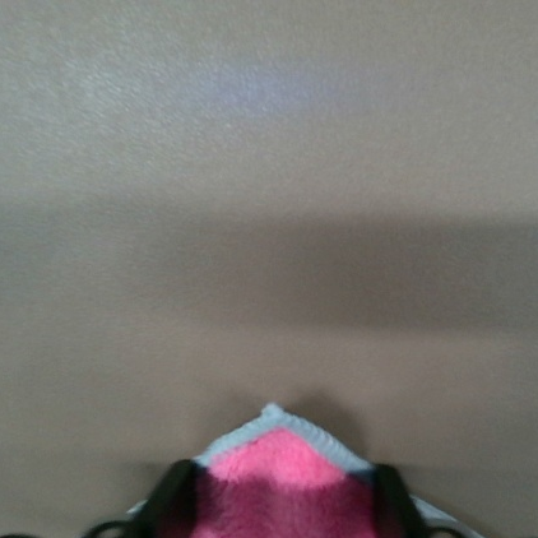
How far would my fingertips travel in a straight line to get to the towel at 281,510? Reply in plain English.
Close to 2.7 cm.
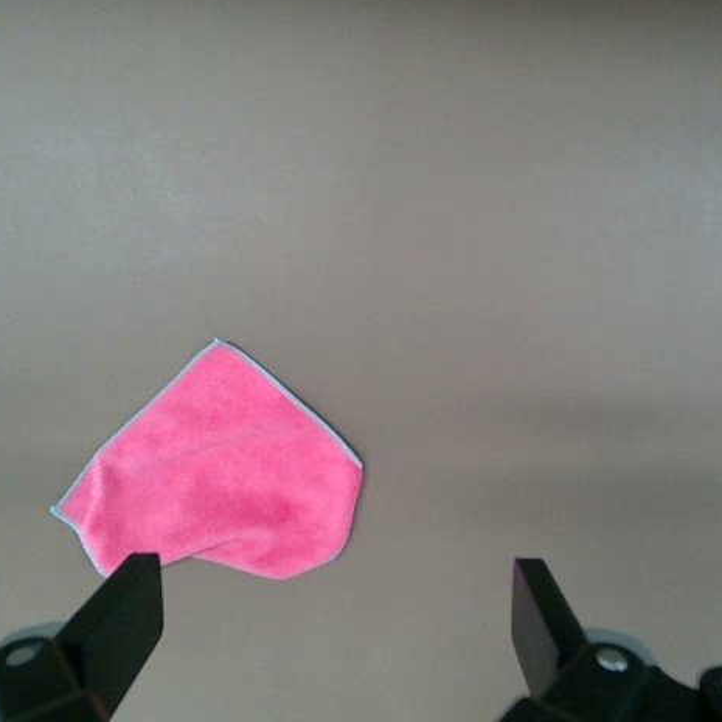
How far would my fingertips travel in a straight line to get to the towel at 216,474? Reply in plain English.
Close to 41.7 cm.
